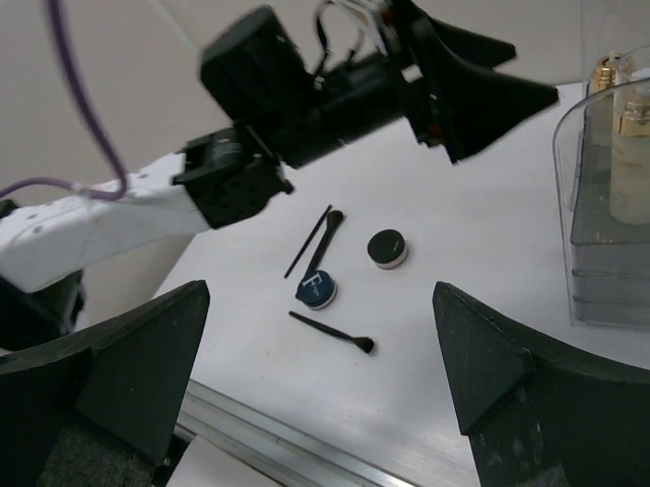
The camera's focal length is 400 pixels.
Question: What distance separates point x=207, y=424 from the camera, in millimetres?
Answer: 621 mm

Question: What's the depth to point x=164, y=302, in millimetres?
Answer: 117 mm

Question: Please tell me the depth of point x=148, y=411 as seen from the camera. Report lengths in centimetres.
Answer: 10.4 cm

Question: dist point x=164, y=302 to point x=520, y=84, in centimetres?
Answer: 26.3 cm

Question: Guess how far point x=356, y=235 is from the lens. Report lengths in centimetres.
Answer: 71.6 cm

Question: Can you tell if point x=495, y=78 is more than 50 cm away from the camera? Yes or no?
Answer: No

